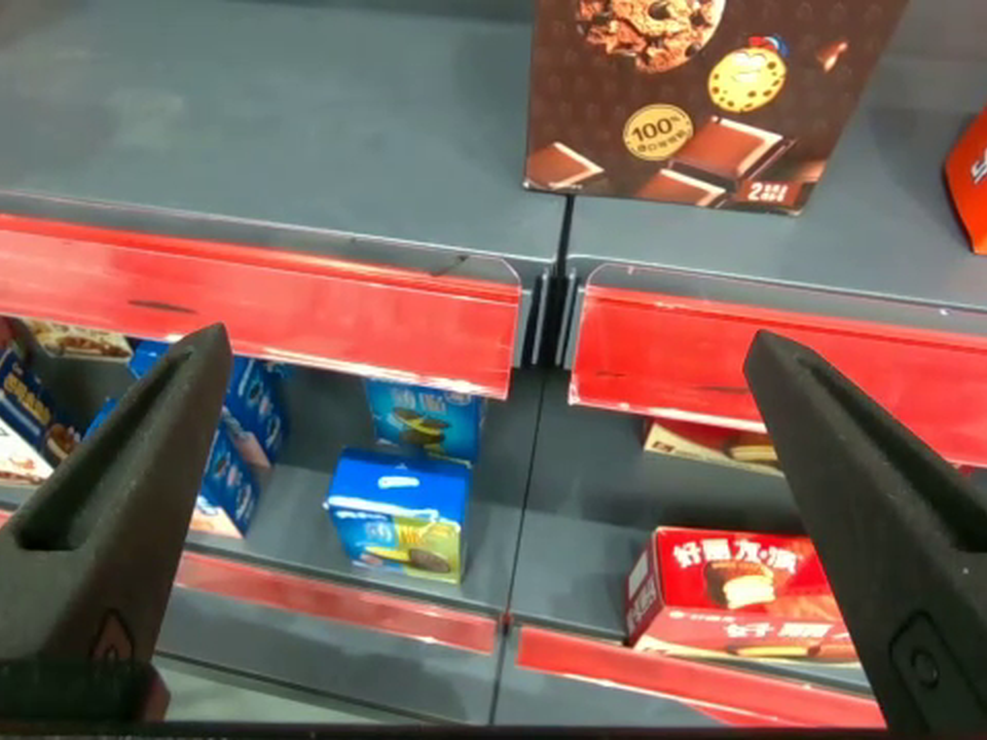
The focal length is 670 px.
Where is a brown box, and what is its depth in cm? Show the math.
Pixel: (698, 91)
Endpoints: (529, 106), (854, 106)
Span in pixels = 854 − 529 = 325 px
Actual span ≈ 8.9 cm
Distance from the camera = focal length × actual span ÷ span in pixels = 670 × 8.9 ÷ 325 = 18.3 cm
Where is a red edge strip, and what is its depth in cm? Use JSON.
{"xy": [381, 613], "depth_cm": 57.5}
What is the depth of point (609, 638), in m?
0.537
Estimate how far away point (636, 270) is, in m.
0.207
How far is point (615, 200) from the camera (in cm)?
22.3
